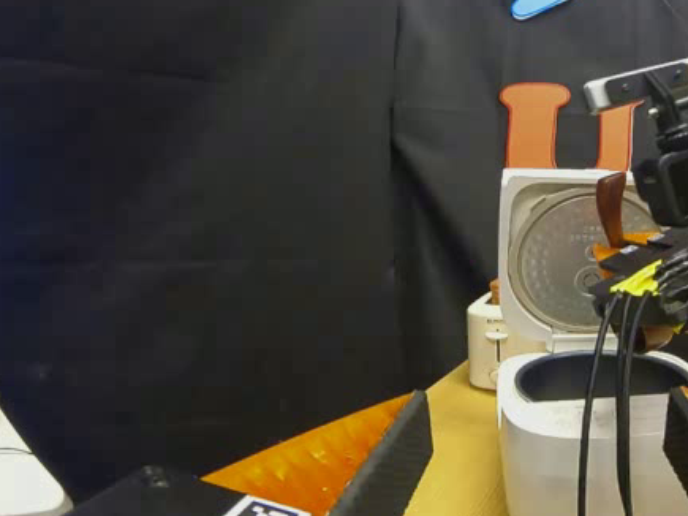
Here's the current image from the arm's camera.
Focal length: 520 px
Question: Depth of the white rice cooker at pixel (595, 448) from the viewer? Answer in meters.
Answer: around 0.319m

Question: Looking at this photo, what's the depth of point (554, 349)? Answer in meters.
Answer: around 0.594m

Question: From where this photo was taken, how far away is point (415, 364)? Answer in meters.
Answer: around 1.189m

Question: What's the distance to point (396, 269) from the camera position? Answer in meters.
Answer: around 1.171m

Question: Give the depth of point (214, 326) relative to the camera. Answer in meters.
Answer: around 0.931m

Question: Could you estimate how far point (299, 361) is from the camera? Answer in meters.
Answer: around 1.043m

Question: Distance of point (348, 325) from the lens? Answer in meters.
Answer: around 1.101m

